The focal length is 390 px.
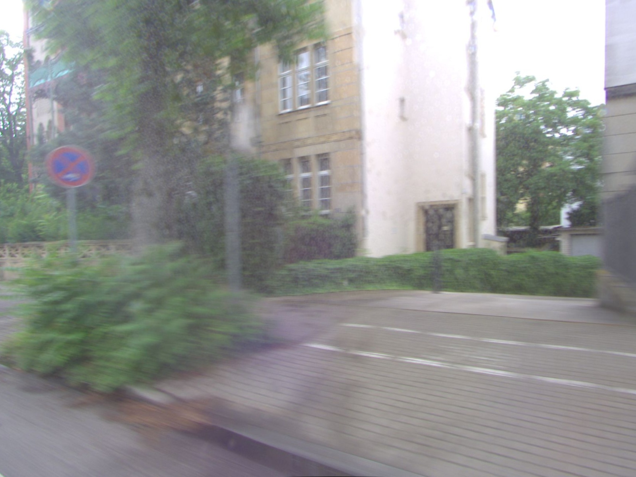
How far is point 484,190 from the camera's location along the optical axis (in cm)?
2100

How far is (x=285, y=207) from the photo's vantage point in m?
9.50

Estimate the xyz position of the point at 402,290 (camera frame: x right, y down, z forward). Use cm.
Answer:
(242, 142, 1100)

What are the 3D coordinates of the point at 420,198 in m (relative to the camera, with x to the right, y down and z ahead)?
(5.05, -1.89, 19.00)

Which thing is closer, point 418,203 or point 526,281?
point 526,281

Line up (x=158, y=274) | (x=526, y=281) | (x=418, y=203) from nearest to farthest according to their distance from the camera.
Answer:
(x=158, y=274) → (x=526, y=281) → (x=418, y=203)

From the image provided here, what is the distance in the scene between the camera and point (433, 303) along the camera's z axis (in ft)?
26.1

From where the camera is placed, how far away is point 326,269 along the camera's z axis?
10.1 m

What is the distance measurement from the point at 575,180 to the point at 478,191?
1043 centimetres

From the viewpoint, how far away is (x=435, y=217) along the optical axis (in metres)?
19.0

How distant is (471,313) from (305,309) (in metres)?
3.05

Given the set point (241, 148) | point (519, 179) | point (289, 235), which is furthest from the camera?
point (519, 179)

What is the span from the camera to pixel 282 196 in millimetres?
9037

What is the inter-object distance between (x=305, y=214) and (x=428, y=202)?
669cm

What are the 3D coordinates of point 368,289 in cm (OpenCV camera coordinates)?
(135, 130, 1035)

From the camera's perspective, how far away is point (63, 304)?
515 cm

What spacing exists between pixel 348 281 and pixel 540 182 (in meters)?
20.1

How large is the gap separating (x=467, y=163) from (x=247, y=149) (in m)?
16.2

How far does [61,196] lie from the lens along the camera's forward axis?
10243mm

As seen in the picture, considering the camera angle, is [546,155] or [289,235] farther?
[546,155]

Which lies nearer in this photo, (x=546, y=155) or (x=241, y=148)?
(x=241, y=148)

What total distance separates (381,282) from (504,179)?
19.8m

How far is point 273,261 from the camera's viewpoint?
946 cm
